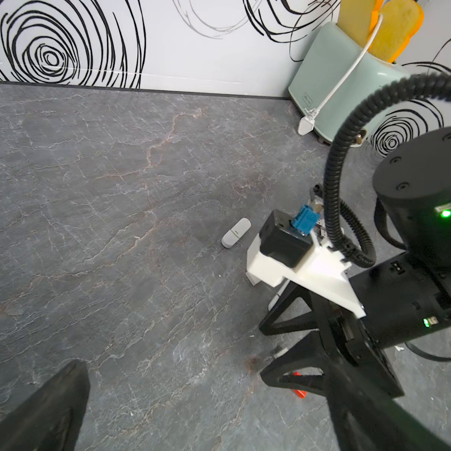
Question: distance gripper fingertips→the small grey-white capsule? (in inches)
Answer: Around 10.0 inches

